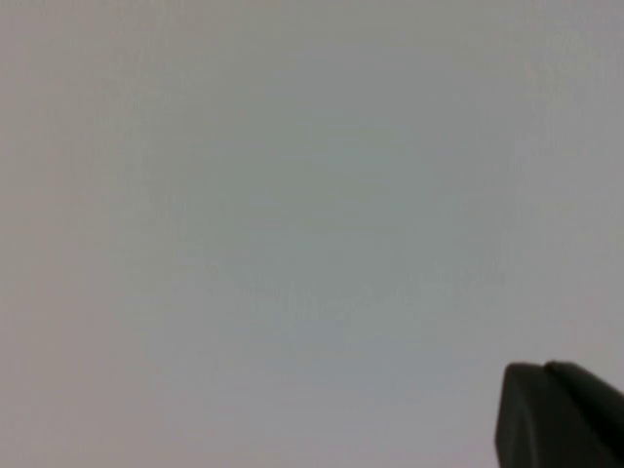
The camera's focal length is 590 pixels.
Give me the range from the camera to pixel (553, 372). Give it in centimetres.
10.9cm from the camera.
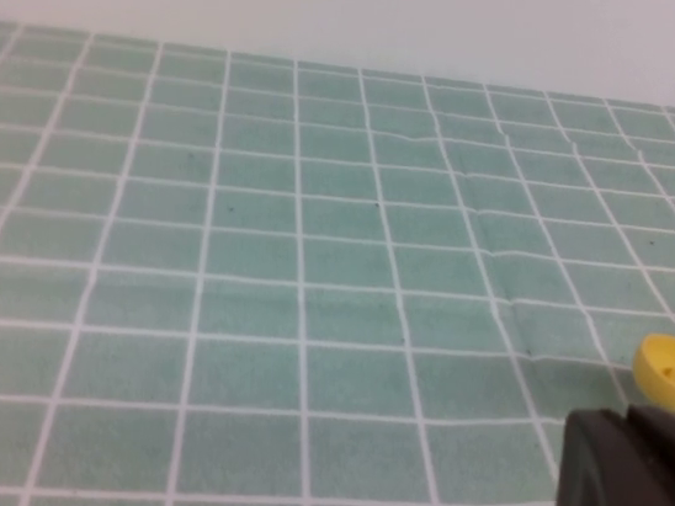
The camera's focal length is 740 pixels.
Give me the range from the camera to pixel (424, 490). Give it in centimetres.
27.7cm from the camera.
